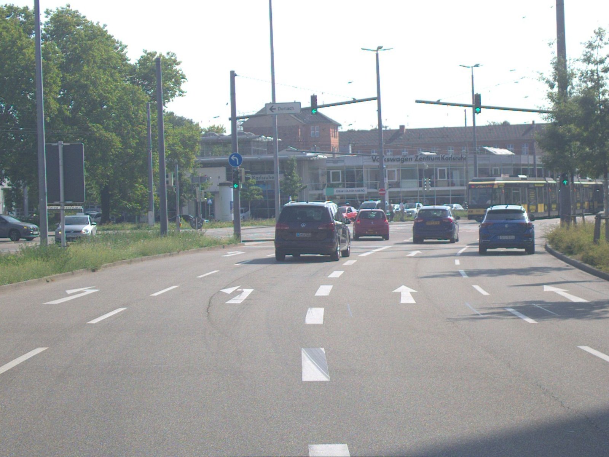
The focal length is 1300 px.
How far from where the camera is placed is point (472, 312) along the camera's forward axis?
19.6 meters

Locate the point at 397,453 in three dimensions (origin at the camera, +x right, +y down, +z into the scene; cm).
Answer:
(59, 141, 824)

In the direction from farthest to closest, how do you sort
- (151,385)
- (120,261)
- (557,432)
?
(120,261) → (151,385) → (557,432)

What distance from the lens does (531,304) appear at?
829 inches

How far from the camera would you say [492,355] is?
13839 millimetres

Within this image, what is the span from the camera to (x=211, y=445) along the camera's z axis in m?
8.61

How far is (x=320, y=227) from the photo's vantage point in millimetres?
37156

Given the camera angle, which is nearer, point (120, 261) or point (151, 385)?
point (151, 385)

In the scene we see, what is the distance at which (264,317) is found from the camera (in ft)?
61.5

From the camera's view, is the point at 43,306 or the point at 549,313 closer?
the point at 549,313

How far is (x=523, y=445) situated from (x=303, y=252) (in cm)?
2936

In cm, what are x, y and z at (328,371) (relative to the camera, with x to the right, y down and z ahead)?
(23, 136, 1252)

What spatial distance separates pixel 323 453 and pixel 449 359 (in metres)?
5.42

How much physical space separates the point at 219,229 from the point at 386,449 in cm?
4393

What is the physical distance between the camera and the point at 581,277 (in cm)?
2899

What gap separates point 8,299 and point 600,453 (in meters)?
15.9

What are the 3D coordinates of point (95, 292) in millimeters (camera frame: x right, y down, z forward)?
(-3882, 1184, 24230)

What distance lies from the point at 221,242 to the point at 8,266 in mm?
20108

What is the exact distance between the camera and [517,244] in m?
41.6

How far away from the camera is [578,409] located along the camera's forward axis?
10.1 metres

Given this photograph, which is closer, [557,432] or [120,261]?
[557,432]

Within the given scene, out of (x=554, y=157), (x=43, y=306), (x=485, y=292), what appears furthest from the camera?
(x=554, y=157)

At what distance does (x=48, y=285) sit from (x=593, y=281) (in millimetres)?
11358
